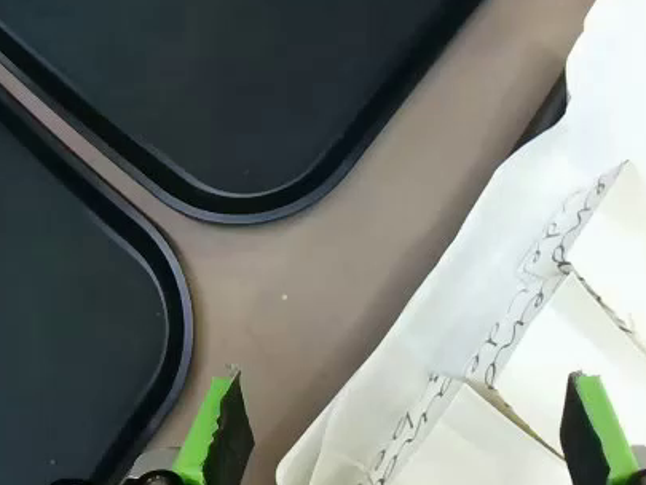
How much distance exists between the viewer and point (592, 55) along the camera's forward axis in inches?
6.42

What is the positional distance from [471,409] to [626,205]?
0.231 ft

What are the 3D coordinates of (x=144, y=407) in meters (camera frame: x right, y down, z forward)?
(-0.055, 0.050, 0.169)

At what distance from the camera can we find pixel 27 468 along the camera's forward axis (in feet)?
0.547

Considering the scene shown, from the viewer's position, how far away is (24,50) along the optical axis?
0.177 meters

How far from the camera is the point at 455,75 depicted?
18.1cm

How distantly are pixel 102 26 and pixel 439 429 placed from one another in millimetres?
161

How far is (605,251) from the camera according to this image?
142 millimetres

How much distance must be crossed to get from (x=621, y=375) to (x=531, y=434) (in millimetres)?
30

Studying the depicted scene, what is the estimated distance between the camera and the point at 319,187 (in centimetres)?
17.6

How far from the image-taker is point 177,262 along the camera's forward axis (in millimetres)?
176

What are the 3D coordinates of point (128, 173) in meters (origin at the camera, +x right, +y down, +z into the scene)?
(-0.062, -0.022, 0.178)

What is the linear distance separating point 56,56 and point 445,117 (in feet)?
0.433

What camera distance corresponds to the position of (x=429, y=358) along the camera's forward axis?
148mm

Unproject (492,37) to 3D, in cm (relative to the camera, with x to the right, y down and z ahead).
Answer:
(5.6, -7.0, 18.3)

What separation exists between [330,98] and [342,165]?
21 mm

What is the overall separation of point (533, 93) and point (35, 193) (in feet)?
0.542

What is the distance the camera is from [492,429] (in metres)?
0.135
